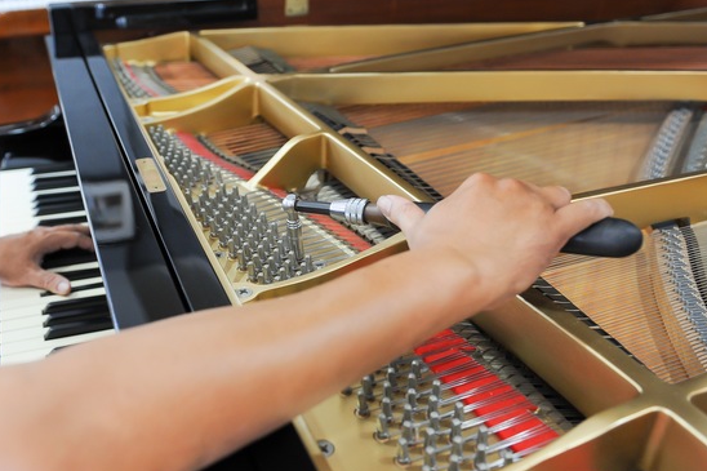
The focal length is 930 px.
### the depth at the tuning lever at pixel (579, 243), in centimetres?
72.8 cm.

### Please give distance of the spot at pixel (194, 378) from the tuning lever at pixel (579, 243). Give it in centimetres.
34.2 cm.

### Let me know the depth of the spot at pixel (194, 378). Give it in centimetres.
55.5 cm.

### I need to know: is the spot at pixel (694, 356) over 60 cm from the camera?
Yes.

